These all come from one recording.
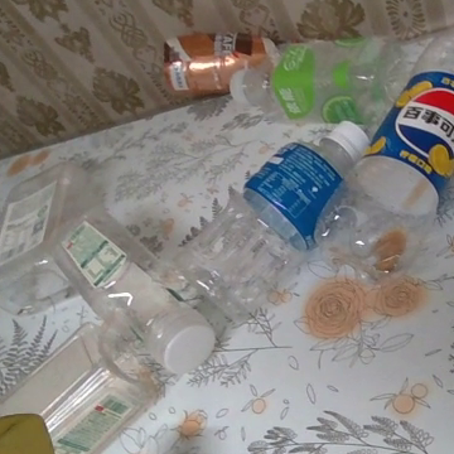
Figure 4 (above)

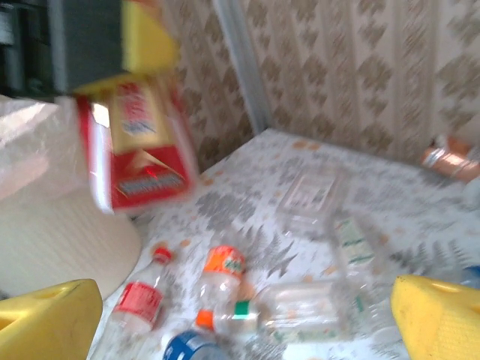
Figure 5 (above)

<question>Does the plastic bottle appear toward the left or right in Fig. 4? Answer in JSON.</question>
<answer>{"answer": "right"}</answer>
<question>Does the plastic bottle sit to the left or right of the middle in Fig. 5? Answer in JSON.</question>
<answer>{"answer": "left"}</answer>
